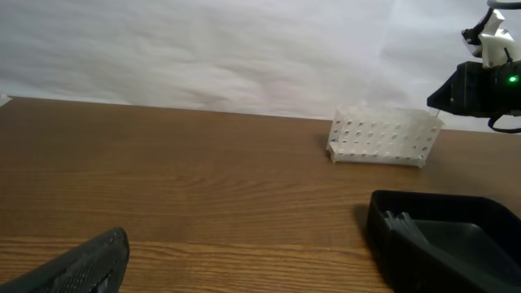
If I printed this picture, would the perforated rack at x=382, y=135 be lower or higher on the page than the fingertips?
In the picture, the perforated rack at x=382, y=135 appears higher than the fingertips.
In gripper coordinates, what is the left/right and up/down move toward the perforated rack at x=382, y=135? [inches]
Shift 8.3 in to the right and 4.4 in down.
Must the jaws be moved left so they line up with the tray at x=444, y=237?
No.
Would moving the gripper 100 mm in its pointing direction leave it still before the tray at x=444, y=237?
Yes.
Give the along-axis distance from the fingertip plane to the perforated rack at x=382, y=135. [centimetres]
35.7 cm.
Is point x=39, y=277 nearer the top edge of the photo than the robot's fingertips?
No.
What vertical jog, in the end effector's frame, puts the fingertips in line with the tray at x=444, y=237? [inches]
For the arm to point straight at the tray at x=444, y=237, its up/down shift in the gripper frame is 7.1 in down.
